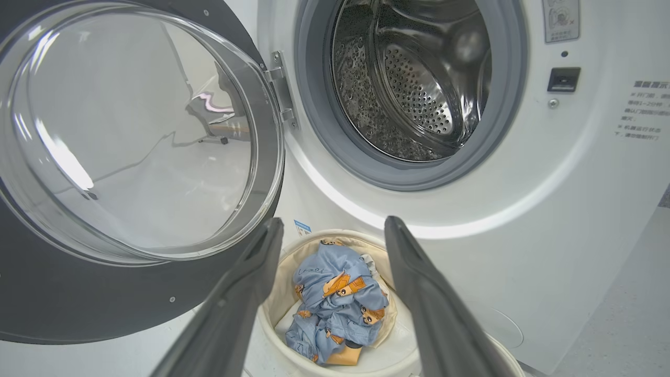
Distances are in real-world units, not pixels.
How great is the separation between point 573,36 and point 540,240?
0.21 metres

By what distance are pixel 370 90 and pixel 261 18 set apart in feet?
1.12

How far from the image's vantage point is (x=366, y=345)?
38.8 cm

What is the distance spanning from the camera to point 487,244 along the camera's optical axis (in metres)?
0.34

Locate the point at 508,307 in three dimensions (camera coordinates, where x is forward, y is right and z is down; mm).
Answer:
(362, 254, 173)

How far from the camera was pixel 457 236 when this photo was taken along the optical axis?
1.191 ft

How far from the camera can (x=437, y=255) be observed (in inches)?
15.91

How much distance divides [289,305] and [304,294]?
5.9 cm

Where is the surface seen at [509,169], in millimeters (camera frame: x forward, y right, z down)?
(290, 203, -20)

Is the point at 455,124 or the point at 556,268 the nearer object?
the point at 556,268

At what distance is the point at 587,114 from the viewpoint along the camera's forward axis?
217mm

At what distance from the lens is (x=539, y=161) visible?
0.26m

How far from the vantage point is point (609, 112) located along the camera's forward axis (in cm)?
19.9

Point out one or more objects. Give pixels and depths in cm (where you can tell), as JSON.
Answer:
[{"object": "clothes", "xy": [335, 298], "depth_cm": 39.8}, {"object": "small blue label", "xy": [301, 228]}]

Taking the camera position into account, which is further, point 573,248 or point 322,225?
point 322,225

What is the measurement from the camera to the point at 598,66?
200 millimetres

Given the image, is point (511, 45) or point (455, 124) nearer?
point (511, 45)

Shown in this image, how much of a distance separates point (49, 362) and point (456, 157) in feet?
3.40
